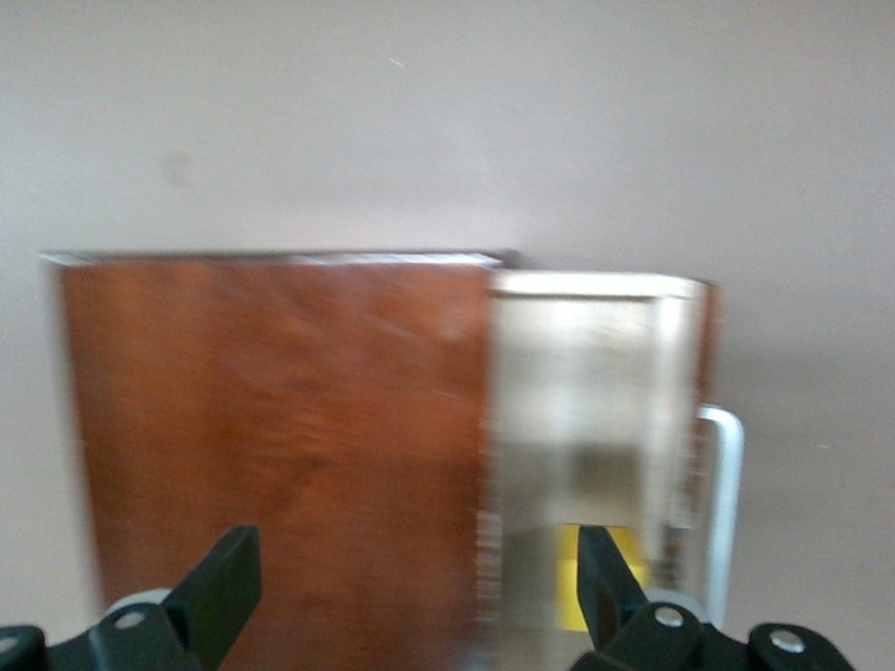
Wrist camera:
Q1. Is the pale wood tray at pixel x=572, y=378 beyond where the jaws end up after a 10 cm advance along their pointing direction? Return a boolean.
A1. true

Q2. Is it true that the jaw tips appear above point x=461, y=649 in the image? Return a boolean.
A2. true

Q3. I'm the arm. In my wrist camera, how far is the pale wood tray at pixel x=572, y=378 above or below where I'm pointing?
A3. up 1.7 cm

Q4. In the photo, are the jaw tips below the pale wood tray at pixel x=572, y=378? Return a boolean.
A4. true

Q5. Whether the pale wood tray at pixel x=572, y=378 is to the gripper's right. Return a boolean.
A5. true

